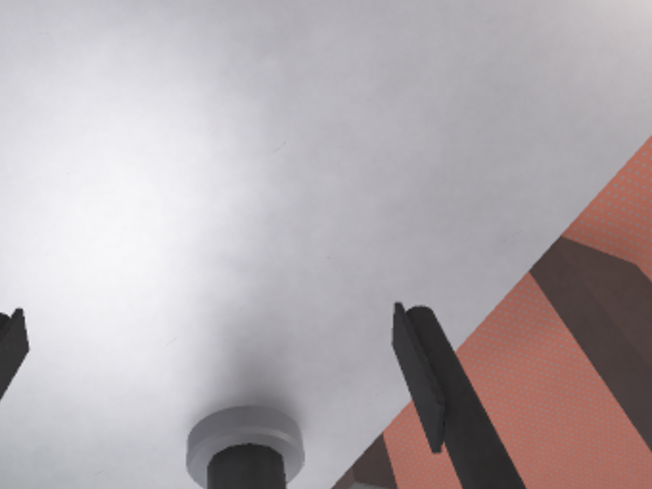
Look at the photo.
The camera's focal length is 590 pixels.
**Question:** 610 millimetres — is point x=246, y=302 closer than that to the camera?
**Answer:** Yes.

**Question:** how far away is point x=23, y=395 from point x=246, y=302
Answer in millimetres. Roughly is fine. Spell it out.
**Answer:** One hundred seventy-seven millimetres.

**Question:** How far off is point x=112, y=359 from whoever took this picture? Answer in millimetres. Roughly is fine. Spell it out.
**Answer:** Three hundred ninety-nine millimetres.

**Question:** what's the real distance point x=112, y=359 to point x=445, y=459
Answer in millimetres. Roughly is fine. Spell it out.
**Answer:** One thousand nine hundred ninety-nine millimetres.

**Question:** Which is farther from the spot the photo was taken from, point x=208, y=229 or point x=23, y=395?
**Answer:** Point x=23, y=395.

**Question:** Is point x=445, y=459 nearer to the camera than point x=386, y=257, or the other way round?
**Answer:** Point x=386, y=257.

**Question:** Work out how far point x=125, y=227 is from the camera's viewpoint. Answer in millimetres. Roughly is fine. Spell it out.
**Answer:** Three hundred thirty-one millimetres.

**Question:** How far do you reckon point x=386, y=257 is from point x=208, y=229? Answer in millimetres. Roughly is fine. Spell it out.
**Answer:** One hundred thirteen millimetres.

